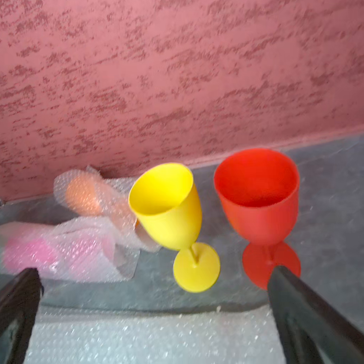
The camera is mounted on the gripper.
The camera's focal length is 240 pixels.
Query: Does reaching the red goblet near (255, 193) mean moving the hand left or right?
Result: Right.
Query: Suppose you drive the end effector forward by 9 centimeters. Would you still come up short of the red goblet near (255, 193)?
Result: Yes.
